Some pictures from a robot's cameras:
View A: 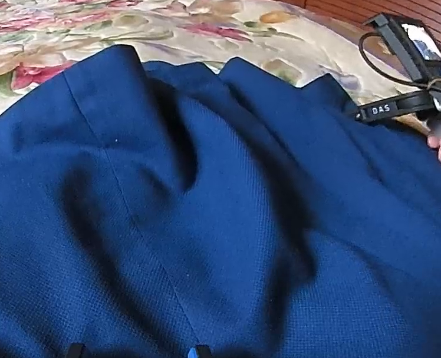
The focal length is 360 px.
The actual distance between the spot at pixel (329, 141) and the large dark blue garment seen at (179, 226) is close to 0.151 metres.
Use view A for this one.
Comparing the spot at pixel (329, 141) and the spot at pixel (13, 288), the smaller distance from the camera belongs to the spot at pixel (13, 288).
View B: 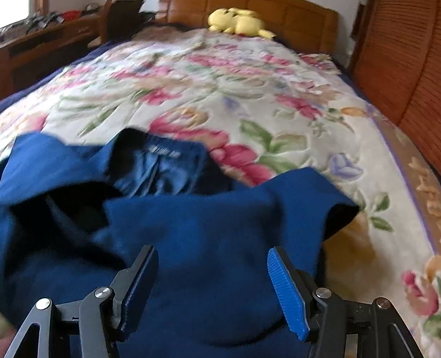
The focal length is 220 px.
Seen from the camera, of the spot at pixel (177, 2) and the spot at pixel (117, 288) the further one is the spot at pixel (177, 2).
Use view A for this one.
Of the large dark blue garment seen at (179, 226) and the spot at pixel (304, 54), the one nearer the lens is the large dark blue garment seen at (179, 226).
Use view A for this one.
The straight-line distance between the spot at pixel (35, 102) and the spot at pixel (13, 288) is 0.132 metres.
